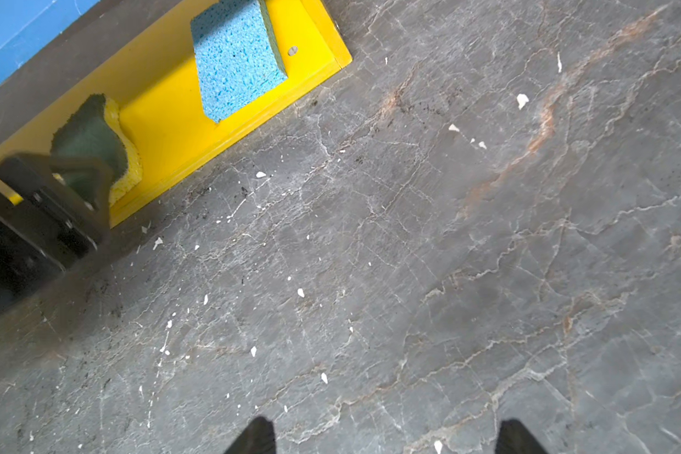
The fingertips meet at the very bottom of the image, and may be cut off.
Is the light blue sponge @ column 235, row 45 left or right of the robot hand? Tell me briefly. Answer: The answer is left.
How far is the light blue sponge @ column 235, row 45 in front of your fingers, counting only the gripper's forward direction? Tell me briefly. Answer: Around 29.1 cm forward.
